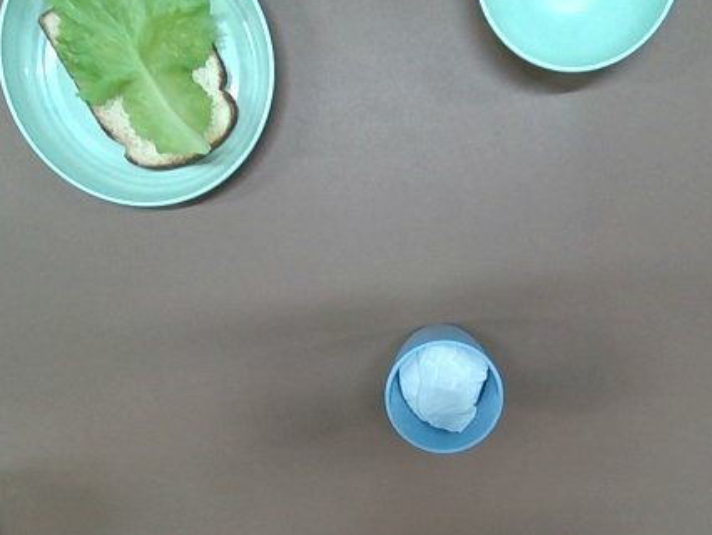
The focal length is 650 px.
Operator: Distance of the surface at (433, 497) from the lens?
Robot: 539 mm
Operator: What is the true 3D distance from the surface at (537, 102) to the surface at (662, 484)?
Robot: 333 mm
Operator: Can you measure the surface at (54, 504) to the surface at (592, 398)?
Robot: 472 mm
Operator: Could you estimate how far the surface at (196, 152) is from the camera?
Robot: 460 mm
Operator: Not the pixel distance, the real one: how far is the surface at (196, 152) from the surface at (433, 497)?
Robot: 335 mm
